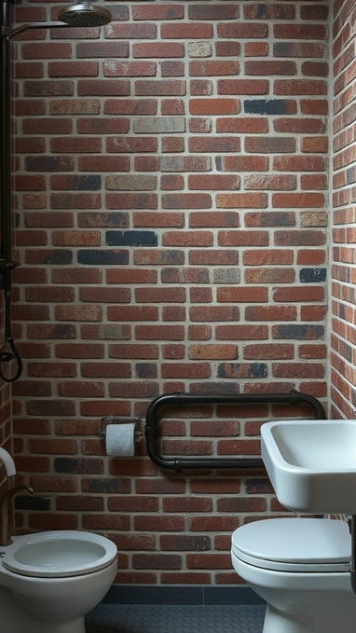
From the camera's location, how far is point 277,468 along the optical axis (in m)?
1.77

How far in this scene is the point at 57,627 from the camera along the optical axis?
93.3 inches

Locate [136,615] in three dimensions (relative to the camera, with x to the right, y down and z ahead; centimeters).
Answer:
(-16, 114, 276)

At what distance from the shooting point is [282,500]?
5.74 feet

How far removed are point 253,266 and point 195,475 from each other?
86 cm

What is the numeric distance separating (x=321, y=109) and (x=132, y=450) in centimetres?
151

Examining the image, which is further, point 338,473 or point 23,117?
point 23,117

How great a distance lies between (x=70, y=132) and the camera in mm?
2775

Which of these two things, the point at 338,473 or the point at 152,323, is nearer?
the point at 338,473

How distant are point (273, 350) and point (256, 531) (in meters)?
0.73

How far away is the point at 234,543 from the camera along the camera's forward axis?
231 centimetres

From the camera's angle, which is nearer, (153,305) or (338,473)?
(338,473)

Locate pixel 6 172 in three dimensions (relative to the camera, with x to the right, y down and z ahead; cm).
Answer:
(-63, -53, 260)

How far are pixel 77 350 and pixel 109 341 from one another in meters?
0.13

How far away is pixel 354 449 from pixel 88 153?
4.93ft

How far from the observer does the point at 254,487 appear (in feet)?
9.31

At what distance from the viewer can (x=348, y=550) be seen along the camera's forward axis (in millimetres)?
2212

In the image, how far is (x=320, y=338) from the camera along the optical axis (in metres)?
2.82

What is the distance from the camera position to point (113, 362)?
2.84 m

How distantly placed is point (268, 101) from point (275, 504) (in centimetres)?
158

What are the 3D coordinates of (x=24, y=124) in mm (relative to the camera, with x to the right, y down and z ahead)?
(-600, -752, 2779)
